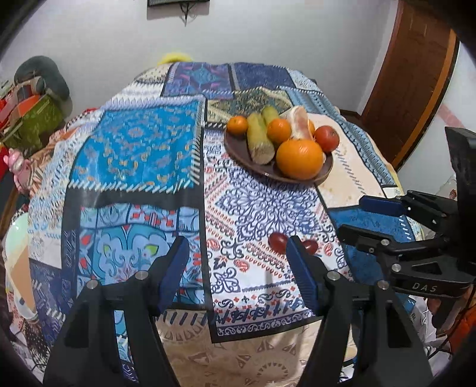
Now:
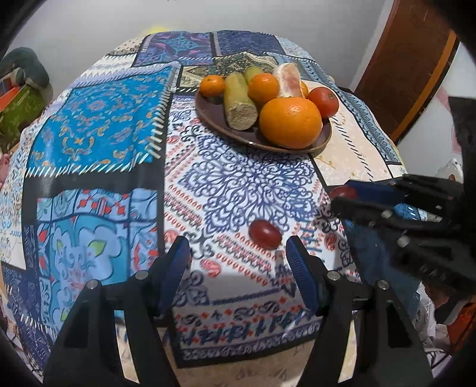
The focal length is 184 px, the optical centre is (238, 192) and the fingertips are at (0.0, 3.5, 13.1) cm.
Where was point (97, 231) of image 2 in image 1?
[151, 238]
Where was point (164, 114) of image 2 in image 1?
[199, 147]
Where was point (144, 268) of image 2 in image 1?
[189, 266]
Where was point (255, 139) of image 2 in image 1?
[272, 172]
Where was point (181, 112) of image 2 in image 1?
[212, 146]
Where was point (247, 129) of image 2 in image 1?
[266, 164]
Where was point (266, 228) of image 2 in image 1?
[281, 239]
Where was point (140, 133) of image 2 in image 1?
[181, 162]
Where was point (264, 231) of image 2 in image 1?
[280, 240]
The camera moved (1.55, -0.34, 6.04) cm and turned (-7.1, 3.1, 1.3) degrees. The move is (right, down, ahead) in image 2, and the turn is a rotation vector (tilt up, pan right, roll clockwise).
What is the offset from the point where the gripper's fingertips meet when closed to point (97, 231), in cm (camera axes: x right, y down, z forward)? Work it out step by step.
In image 1: (151, 238)
Lens distortion: too large to triangulate
Estimated depth ≈ 12.2 cm
Right of the camera ≈ -12.3 cm
Down from the camera ≈ 3.4 cm
Offset = (right, down, depth) - fingertips = (-12.3, 3.4, 12.2) - (0.0, 3.5, 13.1) = (-12.3, -0.1, -0.9) cm
Would the fingertips close on that exact spot? no
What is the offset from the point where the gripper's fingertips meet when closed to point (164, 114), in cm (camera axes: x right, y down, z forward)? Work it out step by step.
In image 1: (199, 147)
Lens distortion: too large to triangulate
Estimated depth ≈ 20.4 cm
Right of the camera ≈ -9.5 cm
Down from the camera ≈ -9.9 cm
Offset = (right, down, depth) - fingertips = (-9.5, -9.9, 20.4) - (0.0, 3.5, 13.1) = (-9.5, -13.4, 7.3) cm
Would the fingertips close on that exact spot? no
